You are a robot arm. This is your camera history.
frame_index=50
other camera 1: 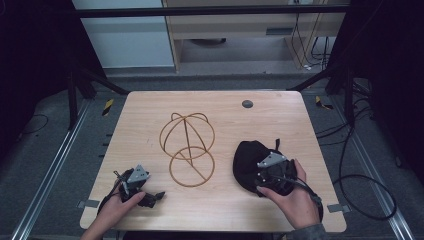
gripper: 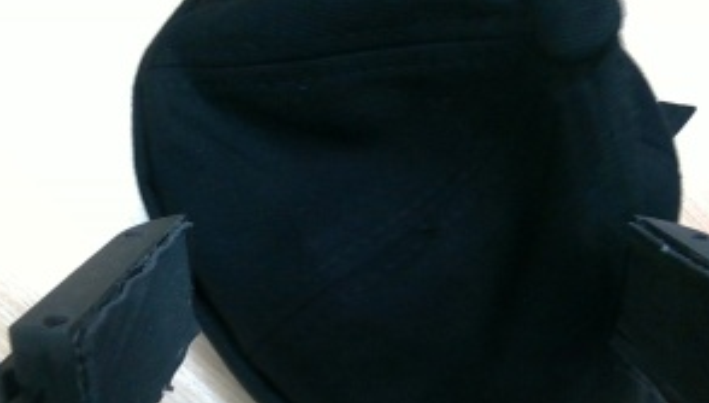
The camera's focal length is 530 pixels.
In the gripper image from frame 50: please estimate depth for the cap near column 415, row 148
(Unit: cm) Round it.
~12 centimetres
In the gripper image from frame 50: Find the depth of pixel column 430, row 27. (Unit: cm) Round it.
~11 centimetres
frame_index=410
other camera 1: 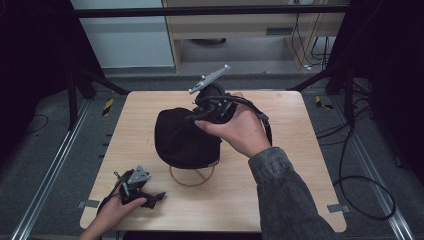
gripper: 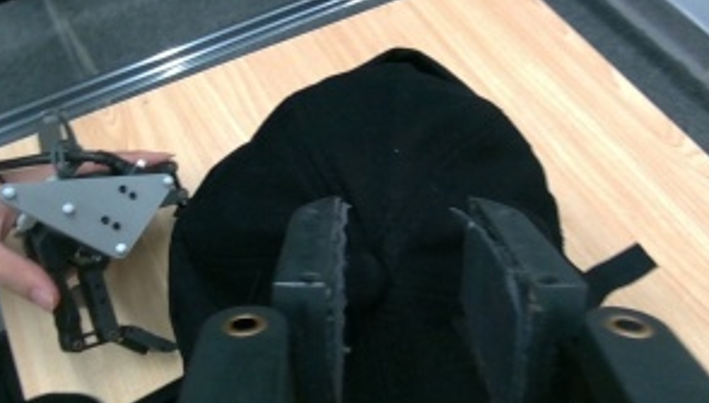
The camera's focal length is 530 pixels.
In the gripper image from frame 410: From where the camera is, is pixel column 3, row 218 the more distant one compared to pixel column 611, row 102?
no
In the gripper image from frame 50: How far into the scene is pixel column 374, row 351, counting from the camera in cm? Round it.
~13 centimetres
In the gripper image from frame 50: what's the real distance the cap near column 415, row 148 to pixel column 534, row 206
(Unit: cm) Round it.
~3 centimetres
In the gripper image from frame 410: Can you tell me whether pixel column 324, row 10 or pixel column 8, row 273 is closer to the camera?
pixel column 8, row 273
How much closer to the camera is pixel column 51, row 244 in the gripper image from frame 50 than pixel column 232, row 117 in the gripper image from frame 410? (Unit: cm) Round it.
33 centimetres
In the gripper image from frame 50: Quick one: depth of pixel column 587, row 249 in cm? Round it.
~10 centimetres
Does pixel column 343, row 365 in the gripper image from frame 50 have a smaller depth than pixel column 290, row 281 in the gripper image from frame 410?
no
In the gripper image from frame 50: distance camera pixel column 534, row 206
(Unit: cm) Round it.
~11 centimetres
